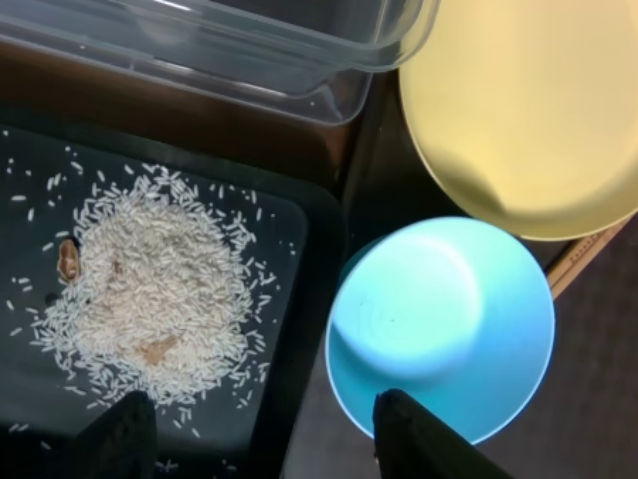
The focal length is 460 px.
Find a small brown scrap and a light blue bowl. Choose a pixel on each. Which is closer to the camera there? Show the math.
Small brown scrap: pixel (70, 265), depth ≈ 24.0 cm
Light blue bowl: pixel (443, 319), depth ≈ 27.1 cm
Depths: 24.0 < 27.1
Answer: small brown scrap
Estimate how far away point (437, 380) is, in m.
0.274
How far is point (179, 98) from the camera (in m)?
0.239
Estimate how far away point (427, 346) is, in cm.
27.3
